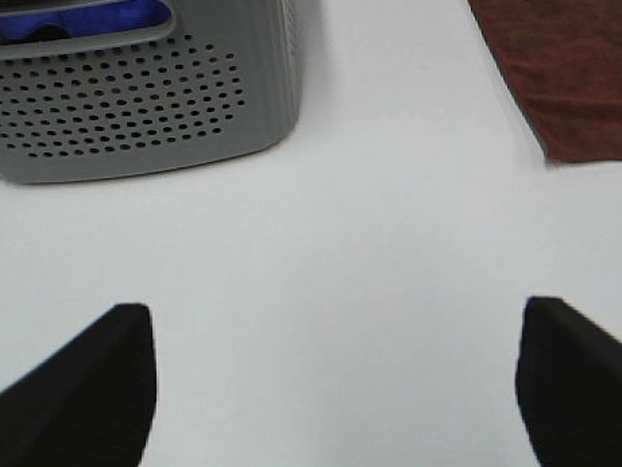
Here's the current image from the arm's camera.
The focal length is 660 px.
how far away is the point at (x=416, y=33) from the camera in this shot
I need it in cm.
54.1 centimetres, roughly.
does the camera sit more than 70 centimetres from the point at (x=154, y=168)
No
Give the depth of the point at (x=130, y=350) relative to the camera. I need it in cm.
Approximately 10.9 centimetres.
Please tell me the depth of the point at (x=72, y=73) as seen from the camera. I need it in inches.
It's roughly 15.2 inches from the lens.
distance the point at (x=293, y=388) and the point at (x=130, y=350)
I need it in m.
Straight line: 0.276 metres.
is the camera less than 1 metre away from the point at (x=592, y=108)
Yes
